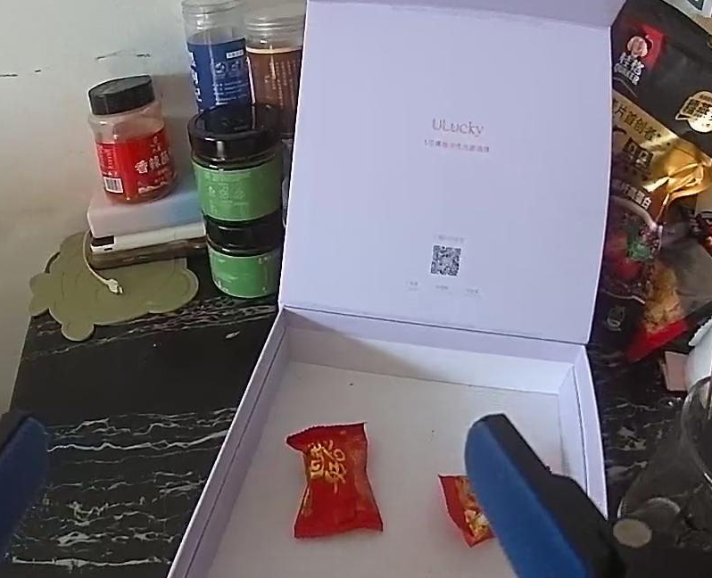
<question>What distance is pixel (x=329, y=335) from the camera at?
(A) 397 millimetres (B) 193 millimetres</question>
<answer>A</answer>
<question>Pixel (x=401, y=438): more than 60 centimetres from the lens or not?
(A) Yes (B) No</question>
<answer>B</answer>
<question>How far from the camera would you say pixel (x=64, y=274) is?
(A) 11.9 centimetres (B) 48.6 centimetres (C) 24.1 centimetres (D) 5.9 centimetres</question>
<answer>B</answer>
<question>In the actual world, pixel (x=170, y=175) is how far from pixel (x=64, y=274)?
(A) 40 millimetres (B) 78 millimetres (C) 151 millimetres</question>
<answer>C</answer>
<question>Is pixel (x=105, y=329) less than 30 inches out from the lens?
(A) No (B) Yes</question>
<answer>B</answer>
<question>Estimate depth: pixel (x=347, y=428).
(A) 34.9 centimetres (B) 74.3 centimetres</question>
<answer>A</answer>
